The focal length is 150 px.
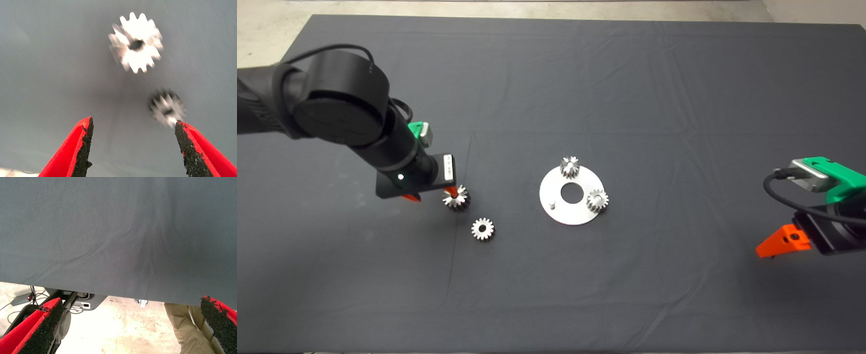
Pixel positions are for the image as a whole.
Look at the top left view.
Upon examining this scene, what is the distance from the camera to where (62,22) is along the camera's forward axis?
6.16 inches

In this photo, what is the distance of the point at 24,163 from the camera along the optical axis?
255mm

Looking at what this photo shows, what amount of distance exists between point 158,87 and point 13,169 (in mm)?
295

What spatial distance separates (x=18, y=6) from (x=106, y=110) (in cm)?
15.6

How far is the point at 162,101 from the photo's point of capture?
0.561 ft

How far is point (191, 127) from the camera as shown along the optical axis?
8.6 centimetres

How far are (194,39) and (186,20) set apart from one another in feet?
0.076

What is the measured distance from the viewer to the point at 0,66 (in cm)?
17.8

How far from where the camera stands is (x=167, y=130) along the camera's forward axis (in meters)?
0.223

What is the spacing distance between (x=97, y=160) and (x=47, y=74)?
16.8 cm

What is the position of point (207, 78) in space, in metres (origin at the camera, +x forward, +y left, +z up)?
(0.186, -0.112, 0.015)

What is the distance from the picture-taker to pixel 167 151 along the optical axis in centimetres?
24.2

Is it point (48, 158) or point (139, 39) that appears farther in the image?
point (48, 158)

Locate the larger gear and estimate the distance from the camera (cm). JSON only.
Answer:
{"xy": [167, 108], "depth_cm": 17.8}

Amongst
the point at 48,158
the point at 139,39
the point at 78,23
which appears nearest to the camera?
the point at 139,39

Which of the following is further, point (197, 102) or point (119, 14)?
point (197, 102)

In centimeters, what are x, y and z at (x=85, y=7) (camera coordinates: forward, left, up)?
(15.0, 3.7, 8.8)

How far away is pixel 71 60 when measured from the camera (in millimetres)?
175
